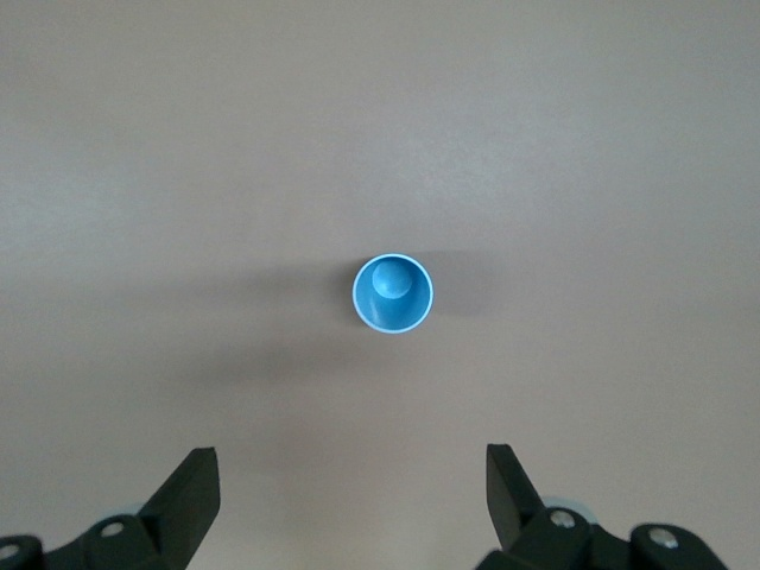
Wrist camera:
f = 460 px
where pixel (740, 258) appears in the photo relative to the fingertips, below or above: above
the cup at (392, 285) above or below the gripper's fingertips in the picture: above
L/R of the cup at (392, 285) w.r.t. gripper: right
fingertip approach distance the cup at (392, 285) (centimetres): 39.1
